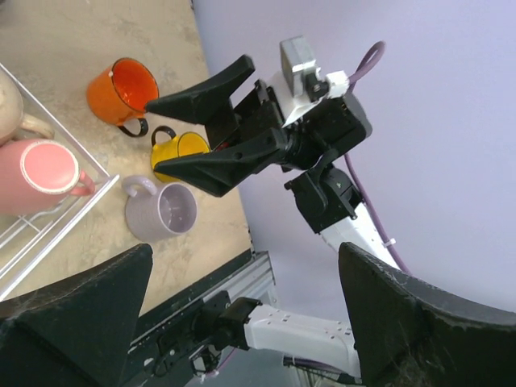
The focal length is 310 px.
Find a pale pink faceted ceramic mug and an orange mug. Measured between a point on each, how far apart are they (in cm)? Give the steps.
Pale pink faceted ceramic mug: pixel (40, 172), depth ≈ 31.6 cm
Orange mug: pixel (108, 104), depth ≈ 49.7 cm
Difference in the image plane ≈ 12.4 cm
Depth difference = 49.7 - 31.6 = 18.1 cm
Total distance = √(difference in the image plane² + depth difference²) = √(12.4² + 18.1²) = 21.9 cm
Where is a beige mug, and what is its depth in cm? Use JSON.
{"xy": [13, 118], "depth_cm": 32.2}
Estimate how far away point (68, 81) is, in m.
0.500
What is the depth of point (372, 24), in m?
0.630
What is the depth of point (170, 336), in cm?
57.8
